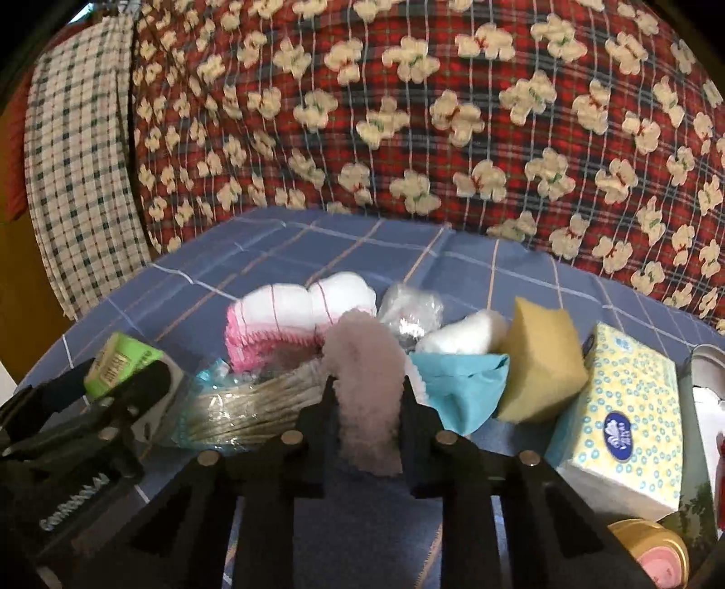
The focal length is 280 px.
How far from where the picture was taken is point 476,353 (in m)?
0.169

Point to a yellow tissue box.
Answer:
[625, 407]

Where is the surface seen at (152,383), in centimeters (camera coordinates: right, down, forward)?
(-10.2, 3.4, 10.1)

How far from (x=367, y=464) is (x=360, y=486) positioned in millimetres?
42

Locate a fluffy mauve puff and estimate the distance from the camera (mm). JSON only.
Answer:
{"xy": [367, 357], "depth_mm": 111}

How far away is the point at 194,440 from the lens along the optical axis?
0.122 metres

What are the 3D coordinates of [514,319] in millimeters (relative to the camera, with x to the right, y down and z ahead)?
(95, 5, 161)

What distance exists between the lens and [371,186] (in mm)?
402

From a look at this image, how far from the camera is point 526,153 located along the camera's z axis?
27.7 centimetres

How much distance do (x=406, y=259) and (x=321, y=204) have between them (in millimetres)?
245

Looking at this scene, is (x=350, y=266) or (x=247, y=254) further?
(x=247, y=254)

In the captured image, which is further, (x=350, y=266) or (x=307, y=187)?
(x=307, y=187)

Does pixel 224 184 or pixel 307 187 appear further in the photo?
pixel 224 184

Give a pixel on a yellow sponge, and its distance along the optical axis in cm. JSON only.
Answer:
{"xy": [538, 362], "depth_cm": 12.5}

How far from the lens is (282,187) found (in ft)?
1.590

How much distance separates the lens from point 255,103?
0.351 meters

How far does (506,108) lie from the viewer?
24.7 cm

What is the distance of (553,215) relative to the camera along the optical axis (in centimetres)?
31.6

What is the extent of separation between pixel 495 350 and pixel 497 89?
317mm

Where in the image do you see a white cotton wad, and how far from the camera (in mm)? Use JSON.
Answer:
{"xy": [466, 333], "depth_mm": 180}

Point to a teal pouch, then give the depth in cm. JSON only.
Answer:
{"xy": [458, 385], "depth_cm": 14.7}

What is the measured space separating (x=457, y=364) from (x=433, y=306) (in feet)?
0.247
